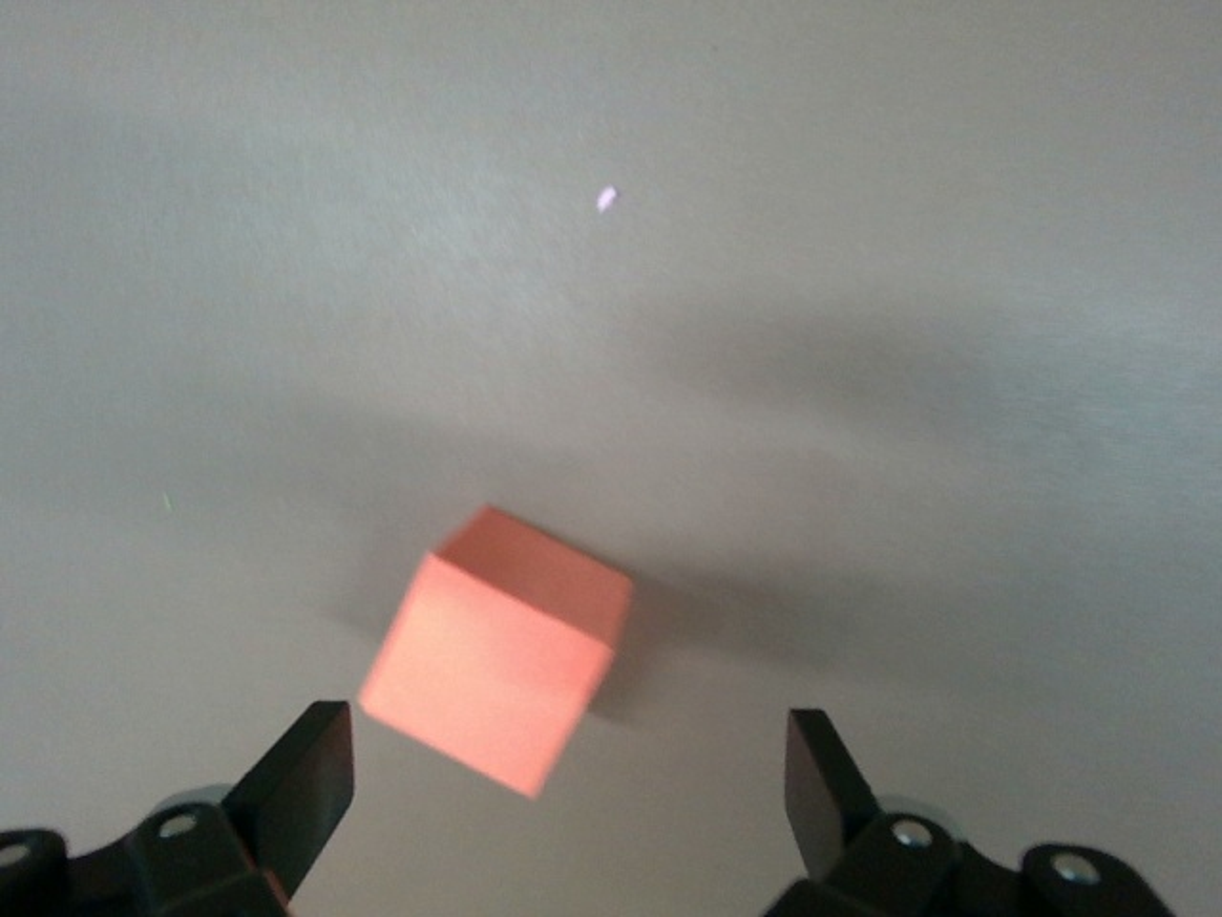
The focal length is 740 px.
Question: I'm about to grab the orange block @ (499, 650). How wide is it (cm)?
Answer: 6.5

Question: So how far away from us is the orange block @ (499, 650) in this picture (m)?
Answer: 0.226

